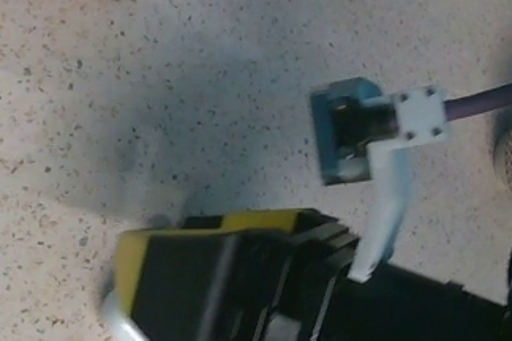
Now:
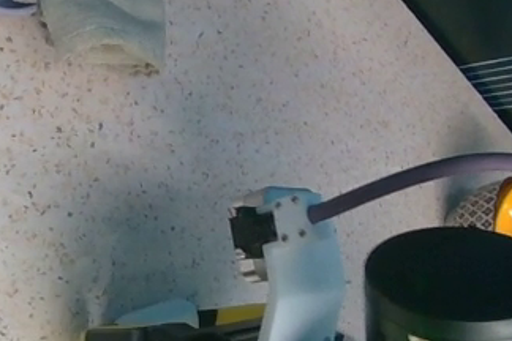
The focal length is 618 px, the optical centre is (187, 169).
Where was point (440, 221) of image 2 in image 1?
[491, 145]
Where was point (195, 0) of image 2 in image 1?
out of view
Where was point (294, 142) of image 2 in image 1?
[318, 68]
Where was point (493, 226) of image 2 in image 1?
out of view
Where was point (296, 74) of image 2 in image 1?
out of view
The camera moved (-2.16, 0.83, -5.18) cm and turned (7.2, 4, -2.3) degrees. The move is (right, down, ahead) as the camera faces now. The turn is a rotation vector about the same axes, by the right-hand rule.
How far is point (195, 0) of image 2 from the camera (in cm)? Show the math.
Match in image 1: out of view, so can't triangulate
Depth by eye ≈ 39.8 cm
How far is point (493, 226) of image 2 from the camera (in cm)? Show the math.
Match in image 1: out of view, so can't triangulate
Depth by eye ≈ 57.8 cm
